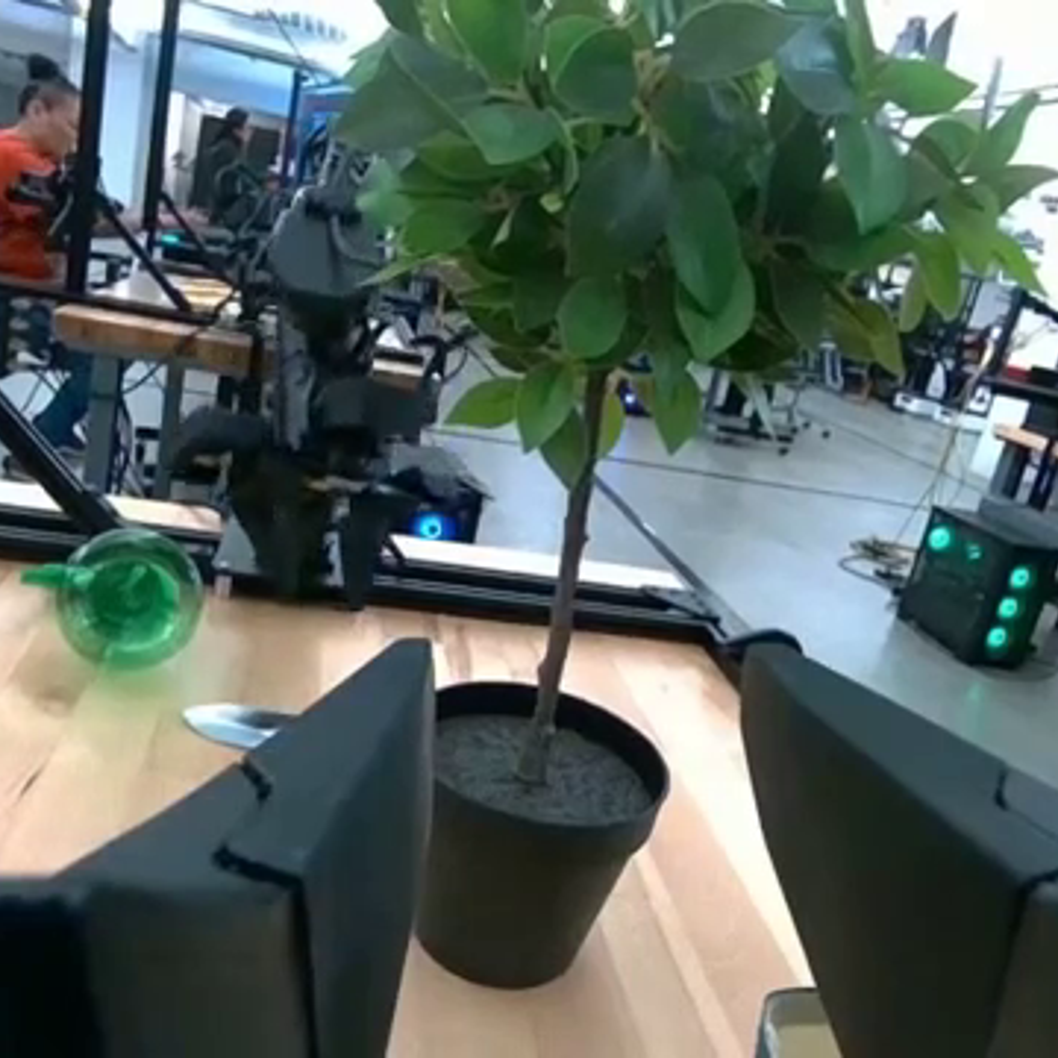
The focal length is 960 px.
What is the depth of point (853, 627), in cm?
358.0
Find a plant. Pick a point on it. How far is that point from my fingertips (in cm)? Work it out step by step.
Where the fingertips would meet: at (603, 685), depth ~ 10.9 cm
Plant: at (589, 354), depth ~ 26.7 cm
Ahead = object depth - fingertip depth = 26.7 - 10.9 = 15.8 cm
Right of the fingertips ~ 1.1 cm
Down from the fingertips ~ -6.6 cm
Total distance = sqrt(ahead**2 + right**2 + down**2) = sqrt(15.8**2 + 1.1**2 + (-6.6)**2) = 17.2 cm
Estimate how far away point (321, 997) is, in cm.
6.5
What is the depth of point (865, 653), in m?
3.329
